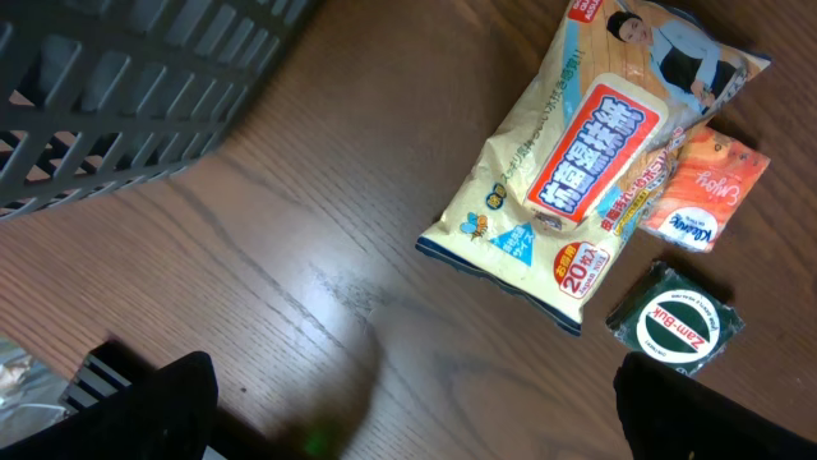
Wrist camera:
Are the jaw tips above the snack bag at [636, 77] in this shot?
nope
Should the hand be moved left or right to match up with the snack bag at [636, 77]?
right
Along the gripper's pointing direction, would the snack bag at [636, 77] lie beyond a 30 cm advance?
nope
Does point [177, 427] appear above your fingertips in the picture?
nope
